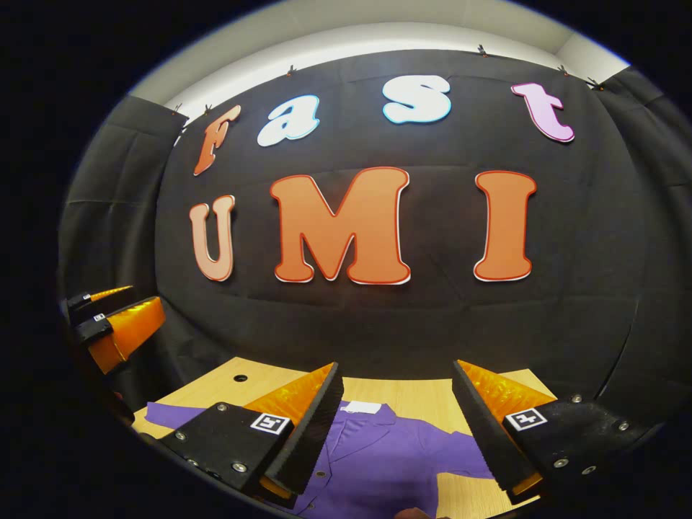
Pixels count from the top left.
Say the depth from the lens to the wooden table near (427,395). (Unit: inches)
I'd estimate 20.1 in.

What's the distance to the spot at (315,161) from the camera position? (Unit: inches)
Close to 20.9 in.

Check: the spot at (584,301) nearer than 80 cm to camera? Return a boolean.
True

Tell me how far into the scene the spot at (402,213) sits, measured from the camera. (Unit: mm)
I'd estimate 486 mm.

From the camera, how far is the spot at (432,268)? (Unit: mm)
I'd estimate 498 mm.

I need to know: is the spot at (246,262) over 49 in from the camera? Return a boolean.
False

